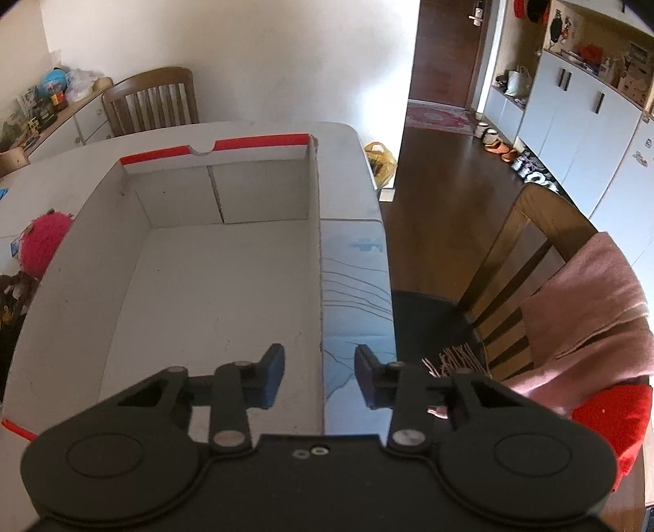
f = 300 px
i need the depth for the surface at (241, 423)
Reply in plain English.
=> The scene depth at the surface at (241, 423) is 0.06 metres.
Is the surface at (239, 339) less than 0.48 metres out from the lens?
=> Yes
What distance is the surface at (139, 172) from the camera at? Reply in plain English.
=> From the lens, the surface at (139, 172) is about 0.26 metres away.
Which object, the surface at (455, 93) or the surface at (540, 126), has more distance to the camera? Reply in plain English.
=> When the surface at (455, 93) and the surface at (540, 126) are compared by camera distance, the farther is the surface at (455, 93).
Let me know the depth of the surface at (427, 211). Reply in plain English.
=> The range from the camera to the surface at (427, 211) is 1.50 metres.
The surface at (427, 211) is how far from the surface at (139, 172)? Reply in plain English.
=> The straight-line distance between the surface at (139, 172) and the surface at (427, 211) is 1.46 metres.
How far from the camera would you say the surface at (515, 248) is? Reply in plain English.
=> The scene depth at the surface at (515, 248) is 1.36 metres.
